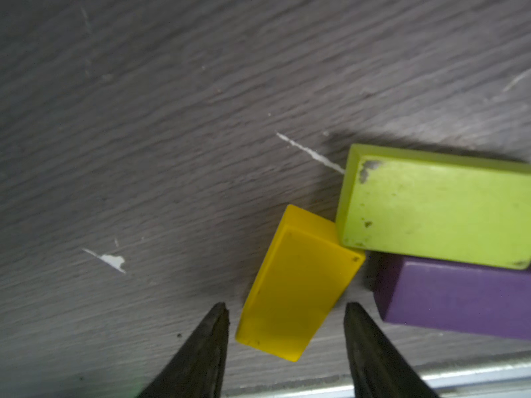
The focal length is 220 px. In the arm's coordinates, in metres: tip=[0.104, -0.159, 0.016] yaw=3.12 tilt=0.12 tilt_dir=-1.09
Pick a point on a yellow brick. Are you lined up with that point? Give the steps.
Yellow brick: at (294, 286)
Going straight down, the gripper lands at: (283, 317)
Error right in the picture: about 0.005 m
Error up in the picture: about 0.022 m
Picture right, in the arm's axes = (cos(yaw), sin(yaw)) = (cos(3.12), sin(3.12)) = (-1.000, 0.022)
Picture up, in the arm's axes = (-sin(yaw), cos(yaw)) = (-0.022, -1.000)
Move = error right * picture right + error up * picture up = 0.005 * (-1.000, 0.022) + 0.022 * (-0.022, -1.000) = (-0.005, -0.022) m
Target = tip + move = (0.104, -0.159) + (-0.005, -0.022) = (0.099, -0.181) m
Length of the move = sqrt((-0.005)^2 + (-0.022)^2) = 0.023 m
Lined up (within 0.02 m)? 0.023 >= 0.02, so no
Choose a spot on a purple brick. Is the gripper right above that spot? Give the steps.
Purple brick: at (478, 299)
Going straight down, the gripper lands at: (283, 317)
Error right in the picture: about 0.069 m
Error up in the picture: about 0.020 m
Picture right, in the arm's axes = (cos(yaw), sin(yaw)) = (cos(3.12), sin(3.12)) = (-1.000, 0.022)
Picture up, in the arm's axes = (-sin(yaw), cos(yaw)) = (-0.022, -1.000)
Move = error right * picture right + error up * picture up = 0.069 * (-1.000, 0.022) + 0.020 * (-0.022, -1.000) = (-0.069, -0.018) m
Target = tip + move = (0.104, -0.159) + (-0.069, -0.018) = (0.035, -0.177) m
Length of the move = sqrt((-0.069)^2 + (-0.018)^2) = 0.071 m
Lined up (within 0.02 m)? 0.071 >= 0.02, so no
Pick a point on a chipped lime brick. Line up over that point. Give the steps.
Chipped lime brick: at (447, 206)
Going straight down, the gripper lands at: (283, 317)
Error right in the picture: about 0.049 m
Error up in the picture: about 0.054 m
Picture right, in the arm's axes = (cos(yaw), sin(yaw)) = (cos(3.12), sin(3.12)) = (-1.000, 0.022)
Picture up, in the arm's axes = (-sin(yaw), cos(yaw)) = (-0.022, -1.000)
Move = error right * picture right + error up * picture up = 0.049 * (-1.000, 0.022) + 0.054 * (-0.022, -1.000) = (-0.050, -0.053) m
Target = tip + move = (0.104, -0.159) + (-0.050, -0.053) = (0.054, -0.212) m
Length of the move = sqrt((-0.050)^2 + (-0.053)^2) = 0.073 m
Lined up before the move (within 0.02 m)? 0.073 >= 0.02, so no
